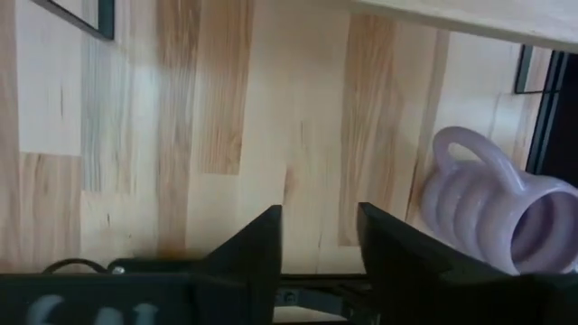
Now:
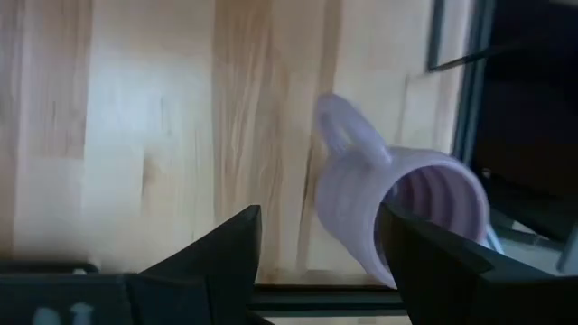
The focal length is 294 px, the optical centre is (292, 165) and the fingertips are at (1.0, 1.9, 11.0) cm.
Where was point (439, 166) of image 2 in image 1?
[559, 192]
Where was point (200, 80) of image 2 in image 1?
[332, 105]
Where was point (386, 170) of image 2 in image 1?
[521, 196]
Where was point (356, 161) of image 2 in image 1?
[483, 182]
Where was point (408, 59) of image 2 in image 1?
[499, 82]
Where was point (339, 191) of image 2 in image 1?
[464, 205]
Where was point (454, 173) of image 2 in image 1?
[569, 197]
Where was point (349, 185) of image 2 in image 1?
[475, 202]
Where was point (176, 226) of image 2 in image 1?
[309, 227]
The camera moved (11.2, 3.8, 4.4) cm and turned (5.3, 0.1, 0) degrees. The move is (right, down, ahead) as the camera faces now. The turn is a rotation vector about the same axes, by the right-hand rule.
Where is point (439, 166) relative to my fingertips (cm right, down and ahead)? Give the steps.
Match in image 1: (559, 192)
Lens distortion: small
Without the rotation = (559, 192) rotated by (-5.3, -0.1, 0) degrees = (562, 220)
Parallax in x = 562 - 439 = 123 px
Pixels from centre = 562 - 292 = 270 px
Depth = (focal length * move right - pixels from centre * move ahead) / parallax = (294 * 11.2 - 270 * 4.4) / 123 = (3292.8 - 1188) / 123 = 2104.8 / 123 = 17.1 cm
Right of the camera = (x - centre x) * depth / focal length = (439 - 292) * 17.1 / 294 = 8.6 cm
Down from the camera = (y - centre y) * depth / focal length = (166 - 165) * 17.1 / 294 = 0.1 cm
From the fingertips = (right, down, depth) - fingertips = (8.6, 0.1, 17.1) - (1.0, 1.9, 11.0) = (7.6, -1.8, 6.1) cm
Between the fingers? no
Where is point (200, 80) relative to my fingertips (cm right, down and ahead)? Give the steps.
Match in image 1: (332, 105)
Lens distortion: small
Without the rotation = (332, 105) rotated by (-5.3, -0.1, 0) degrees = (331, 133)
Parallax in x = 331 - 200 = 131 px
Pixels from centre = 331 - 292 = 39 px
Depth = (focal length * move right - pixels from centre * move ahead) / parallax = (294 * 11.2 - 39 * 4.4) / 131 = (3292.8 - 171.6) / 131 = 3121.2 / 131 = 23.8 cm
Right of the camera = (x - centre x) * depth / focal length = (200 - 292) * 23.8 / 294 = -7.4 cm
Down from the camera = (y - centre y) * depth / focal length = (80 - 165) * 23.8 / 294 = -6.9 cm
From the fingertips = (right, down, depth) - fingertips = (-7.4, -6.9, 23.8) - (1.0, 1.9, 11.0) = (-8.4, -8.8, 12.8) cm
Between the fingers? no
